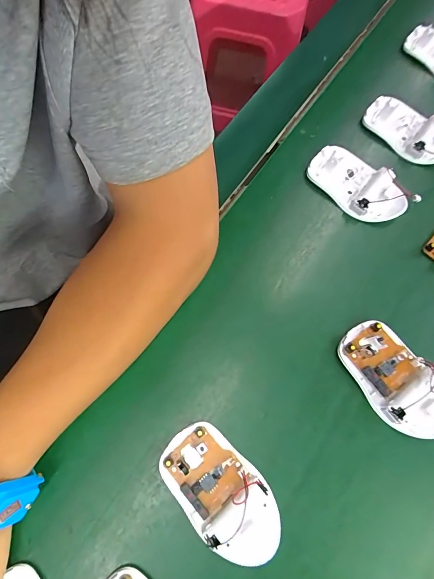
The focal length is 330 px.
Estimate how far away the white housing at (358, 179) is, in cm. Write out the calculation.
Opposite edges: (308, 164), (407, 209)
True size ≈ 10.6 cm
Size in the image = √((407 - 308)² + (209 - 164)²) = 109 px
Distance from the camera = focal length × true size / size in the image = 330 × 10.6 / 109 = 32.1 cm
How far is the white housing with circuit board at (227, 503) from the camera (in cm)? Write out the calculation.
Opposite edges: (181, 430), (268, 561)
True size ≈ 11.3 cm
Size in the image = √((268 - 181)² + (561 - 430)²) = 157 px
Distance from the camera = focal length × true size / size in the image = 330 × 11.3 / 157 = 23.8 cm
